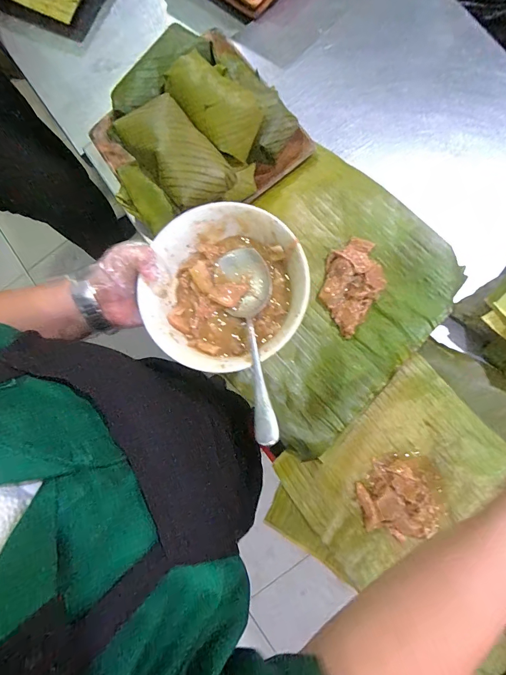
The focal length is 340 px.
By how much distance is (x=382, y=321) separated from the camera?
46.4 centimetres

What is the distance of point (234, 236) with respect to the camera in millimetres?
385

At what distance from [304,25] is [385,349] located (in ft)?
1.755

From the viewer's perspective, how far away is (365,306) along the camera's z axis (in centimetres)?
47.0

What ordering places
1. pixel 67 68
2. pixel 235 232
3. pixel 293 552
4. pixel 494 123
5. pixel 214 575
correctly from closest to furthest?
pixel 214 575 < pixel 235 232 < pixel 494 123 < pixel 67 68 < pixel 293 552

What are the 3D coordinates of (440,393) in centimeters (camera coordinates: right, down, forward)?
(24.5, 7.3, 44.7)

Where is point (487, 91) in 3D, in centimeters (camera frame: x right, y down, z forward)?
(34.2, -35.9, 49.9)

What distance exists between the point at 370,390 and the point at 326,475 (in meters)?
0.127

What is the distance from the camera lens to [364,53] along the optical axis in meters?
0.521

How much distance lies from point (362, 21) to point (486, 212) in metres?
0.351

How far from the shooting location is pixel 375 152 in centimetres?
51.4

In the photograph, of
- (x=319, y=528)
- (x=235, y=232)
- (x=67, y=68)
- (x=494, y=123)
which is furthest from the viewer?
(x=67, y=68)

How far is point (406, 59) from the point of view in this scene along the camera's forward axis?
512 millimetres

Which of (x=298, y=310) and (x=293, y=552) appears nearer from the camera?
(x=298, y=310)

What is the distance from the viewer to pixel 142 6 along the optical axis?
60.8 cm

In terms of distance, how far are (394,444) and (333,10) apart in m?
0.671

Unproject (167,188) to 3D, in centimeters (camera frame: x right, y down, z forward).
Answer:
(-10.3, -18.0, 41.5)

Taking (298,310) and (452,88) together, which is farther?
(452,88)

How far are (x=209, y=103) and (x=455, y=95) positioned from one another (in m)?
0.368

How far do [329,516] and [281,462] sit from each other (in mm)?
88

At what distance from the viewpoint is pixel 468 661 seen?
238mm

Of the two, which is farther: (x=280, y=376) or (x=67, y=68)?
(x=67, y=68)

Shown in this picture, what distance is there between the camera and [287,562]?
1289mm
